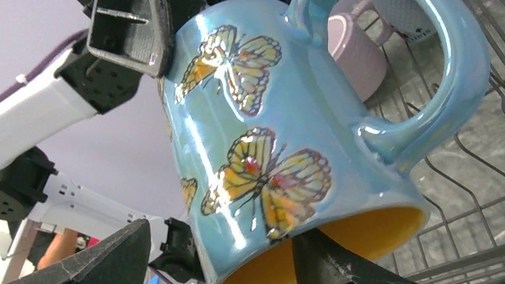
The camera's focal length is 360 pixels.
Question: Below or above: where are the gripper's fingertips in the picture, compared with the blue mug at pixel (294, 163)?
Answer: below

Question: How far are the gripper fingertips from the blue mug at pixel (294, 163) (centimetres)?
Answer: 5.2 centimetres

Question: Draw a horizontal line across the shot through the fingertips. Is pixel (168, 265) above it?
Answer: no

